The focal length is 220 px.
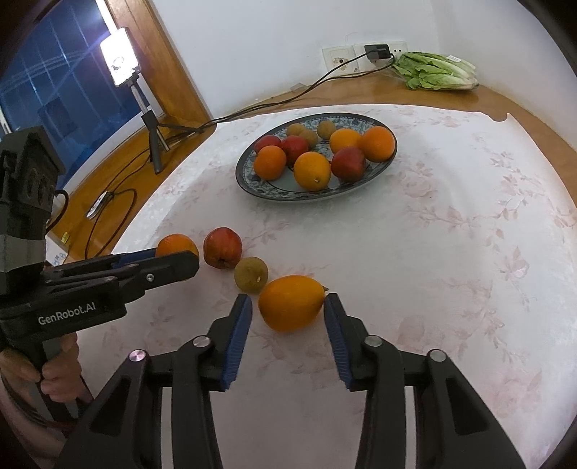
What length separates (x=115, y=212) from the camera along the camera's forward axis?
15.20 inches

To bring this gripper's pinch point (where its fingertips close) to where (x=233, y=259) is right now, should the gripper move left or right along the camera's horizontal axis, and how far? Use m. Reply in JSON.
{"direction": "left", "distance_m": 0.043}

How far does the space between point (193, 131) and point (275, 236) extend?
459 millimetres

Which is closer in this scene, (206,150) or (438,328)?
(438,328)

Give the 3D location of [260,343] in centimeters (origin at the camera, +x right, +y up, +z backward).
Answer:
(-1.8, -6.6, -13.3)

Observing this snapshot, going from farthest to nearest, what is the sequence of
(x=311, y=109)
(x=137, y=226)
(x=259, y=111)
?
1. (x=259, y=111)
2. (x=311, y=109)
3. (x=137, y=226)

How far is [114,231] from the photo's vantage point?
32.5cm

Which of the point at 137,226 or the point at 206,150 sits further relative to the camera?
the point at 206,150

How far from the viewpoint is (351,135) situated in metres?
0.187

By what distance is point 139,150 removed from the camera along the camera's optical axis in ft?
1.587

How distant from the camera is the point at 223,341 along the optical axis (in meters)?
0.078

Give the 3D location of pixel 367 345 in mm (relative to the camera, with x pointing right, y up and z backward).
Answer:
(30, -39, -74)

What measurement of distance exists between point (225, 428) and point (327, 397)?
7.1cm

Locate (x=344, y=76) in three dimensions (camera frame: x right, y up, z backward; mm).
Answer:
(149, 439, -456)

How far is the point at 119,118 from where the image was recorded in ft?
1.789

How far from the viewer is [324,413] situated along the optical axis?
9.6 cm

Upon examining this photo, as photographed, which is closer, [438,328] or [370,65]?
[438,328]

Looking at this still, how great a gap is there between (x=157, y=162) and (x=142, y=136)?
176 millimetres

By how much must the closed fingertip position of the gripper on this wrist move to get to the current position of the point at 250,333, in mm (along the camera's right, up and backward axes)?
(-26, -25, -9)

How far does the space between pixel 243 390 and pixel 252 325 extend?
4.6cm

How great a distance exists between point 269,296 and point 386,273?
0.251ft

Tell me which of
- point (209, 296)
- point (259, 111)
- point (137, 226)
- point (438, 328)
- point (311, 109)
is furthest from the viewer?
point (259, 111)

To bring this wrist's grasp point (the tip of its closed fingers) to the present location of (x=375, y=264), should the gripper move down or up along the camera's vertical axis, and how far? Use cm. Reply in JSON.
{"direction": "up", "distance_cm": 2.1}

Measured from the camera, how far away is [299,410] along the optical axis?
0.330ft

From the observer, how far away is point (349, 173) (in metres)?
0.172

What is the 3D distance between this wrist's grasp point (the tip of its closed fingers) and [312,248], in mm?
51

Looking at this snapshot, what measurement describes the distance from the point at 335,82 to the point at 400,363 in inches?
22.63
